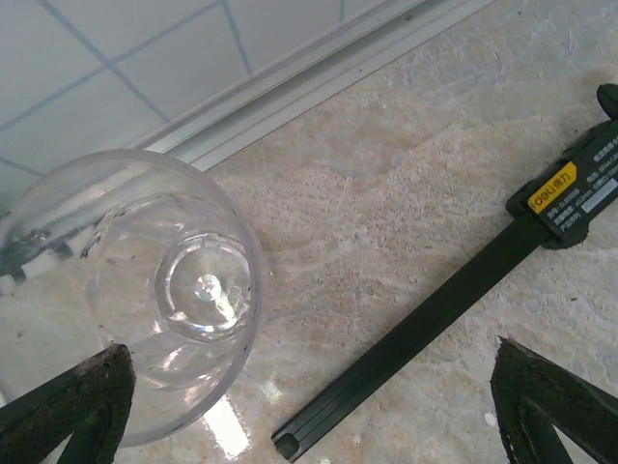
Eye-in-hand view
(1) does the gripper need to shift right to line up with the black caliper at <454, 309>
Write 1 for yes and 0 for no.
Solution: 1
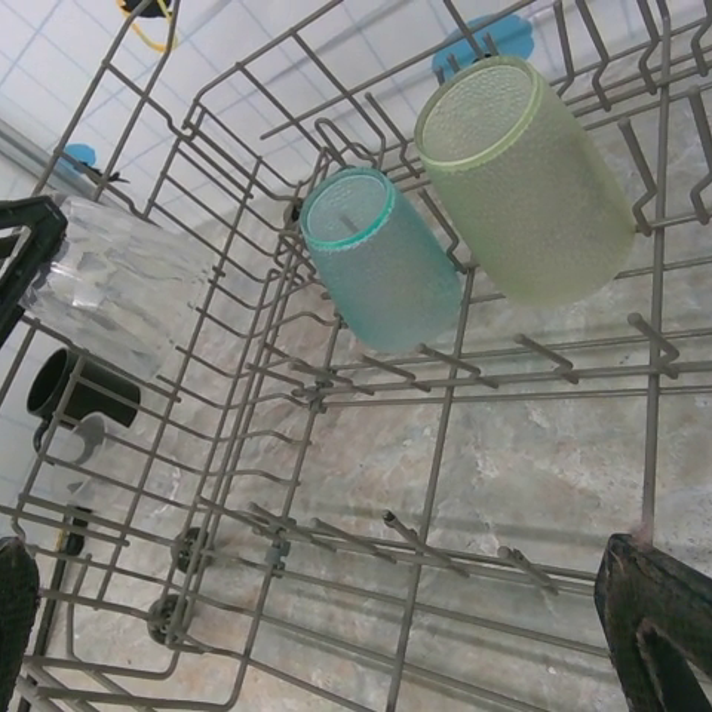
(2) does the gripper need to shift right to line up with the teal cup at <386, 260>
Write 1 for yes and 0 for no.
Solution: 1
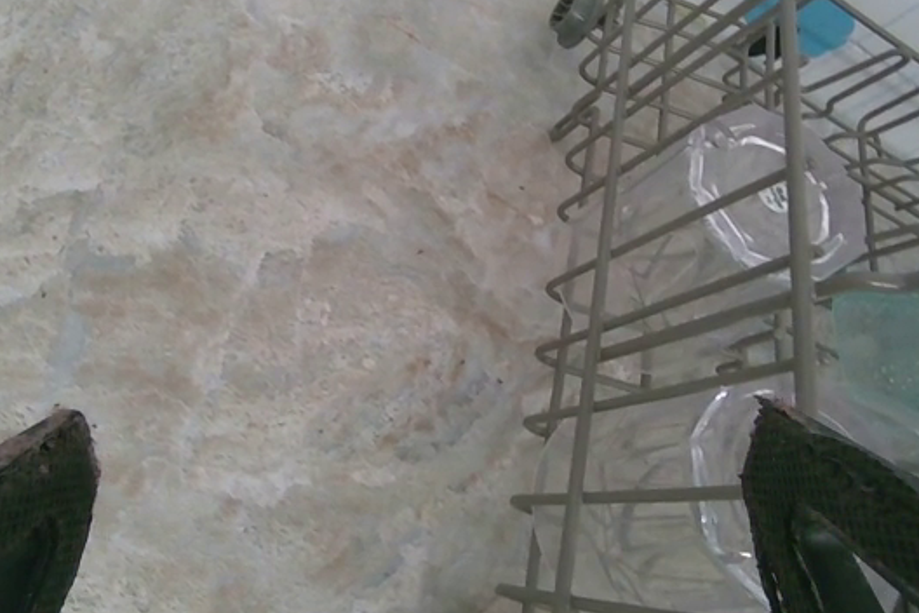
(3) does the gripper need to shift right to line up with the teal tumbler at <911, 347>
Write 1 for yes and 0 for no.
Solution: 1
